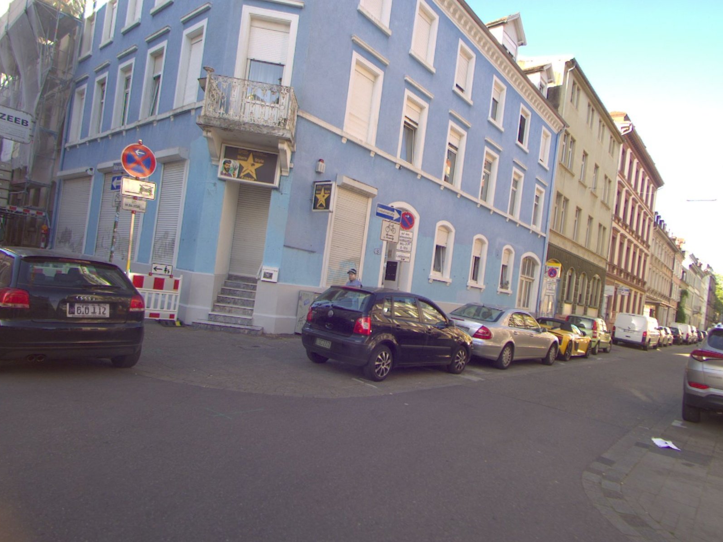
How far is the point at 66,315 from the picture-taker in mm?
5234

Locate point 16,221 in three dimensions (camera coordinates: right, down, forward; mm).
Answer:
(-17501, -2378, 23803)

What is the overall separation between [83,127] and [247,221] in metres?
9.91

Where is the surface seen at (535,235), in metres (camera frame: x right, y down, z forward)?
(8.71, -1.72, 21.92)

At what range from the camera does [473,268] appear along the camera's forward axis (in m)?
18.0

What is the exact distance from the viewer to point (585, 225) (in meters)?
27.8

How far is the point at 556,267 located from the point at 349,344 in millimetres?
18882

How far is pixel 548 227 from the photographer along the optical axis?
22.9 meters

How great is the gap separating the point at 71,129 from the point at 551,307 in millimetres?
24498

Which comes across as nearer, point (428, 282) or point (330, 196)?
point (330, 196)

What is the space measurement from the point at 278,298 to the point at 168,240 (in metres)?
3.35

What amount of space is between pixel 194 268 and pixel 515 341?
25.7ft

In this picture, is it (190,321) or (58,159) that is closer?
(190,321)

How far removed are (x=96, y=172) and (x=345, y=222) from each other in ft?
31.0

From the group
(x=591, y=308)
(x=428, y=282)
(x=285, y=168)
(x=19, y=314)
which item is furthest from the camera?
(x=591, y=308)

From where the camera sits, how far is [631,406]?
7.95 meters

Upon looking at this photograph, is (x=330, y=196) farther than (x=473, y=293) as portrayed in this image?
No

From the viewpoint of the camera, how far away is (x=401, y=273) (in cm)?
1468

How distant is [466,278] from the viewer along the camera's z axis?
56.3 feet

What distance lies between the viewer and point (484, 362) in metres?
11.4

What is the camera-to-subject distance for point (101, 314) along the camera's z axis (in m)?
5.50

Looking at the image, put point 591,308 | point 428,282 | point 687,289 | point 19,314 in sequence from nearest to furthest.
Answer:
point 19,314 < point 428,282 < point 591,308 < point 687,289

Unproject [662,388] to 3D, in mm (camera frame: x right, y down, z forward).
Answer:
(7735, 2899, 10976)
